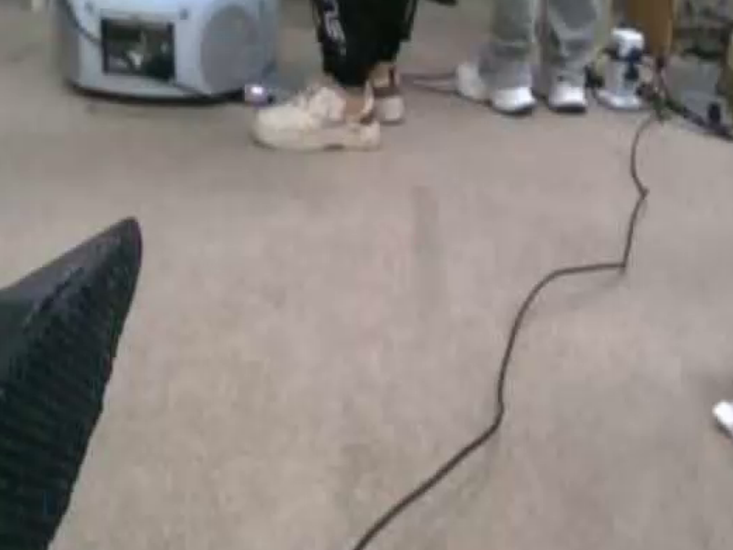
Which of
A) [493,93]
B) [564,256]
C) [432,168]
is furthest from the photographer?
[493,93]

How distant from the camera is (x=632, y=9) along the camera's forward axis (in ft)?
8.96

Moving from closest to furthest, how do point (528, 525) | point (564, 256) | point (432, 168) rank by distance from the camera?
1. point (528, 525)
2. point (564, 256)
3. point (432, 168)

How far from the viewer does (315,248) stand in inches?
46.07

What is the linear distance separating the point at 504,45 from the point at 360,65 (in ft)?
1.62

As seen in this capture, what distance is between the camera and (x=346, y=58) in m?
1.50

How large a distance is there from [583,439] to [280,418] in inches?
14.29

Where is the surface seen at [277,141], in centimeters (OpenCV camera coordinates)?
(-19.5, -22.4, 151.7)

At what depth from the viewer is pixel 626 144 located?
66.58 inches

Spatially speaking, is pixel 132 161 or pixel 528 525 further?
pixel 132 161

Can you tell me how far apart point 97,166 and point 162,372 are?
2.031ft

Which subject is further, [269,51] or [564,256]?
[269,51]

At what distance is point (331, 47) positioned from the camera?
1.50 metres

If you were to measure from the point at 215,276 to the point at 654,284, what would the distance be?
2.357 ft

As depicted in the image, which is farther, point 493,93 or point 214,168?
point 493,93

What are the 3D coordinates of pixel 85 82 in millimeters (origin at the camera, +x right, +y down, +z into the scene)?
(-685, -355, 1675)

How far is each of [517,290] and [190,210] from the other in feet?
1.92

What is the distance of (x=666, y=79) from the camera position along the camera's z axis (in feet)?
6.75

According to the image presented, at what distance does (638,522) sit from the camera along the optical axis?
0.72 metres

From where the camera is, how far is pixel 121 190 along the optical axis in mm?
1291

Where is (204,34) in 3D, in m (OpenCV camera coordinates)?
(-0.389, -0.437, 1.647)

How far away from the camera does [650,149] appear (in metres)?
1.66

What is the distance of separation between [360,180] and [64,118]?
2.328 ft
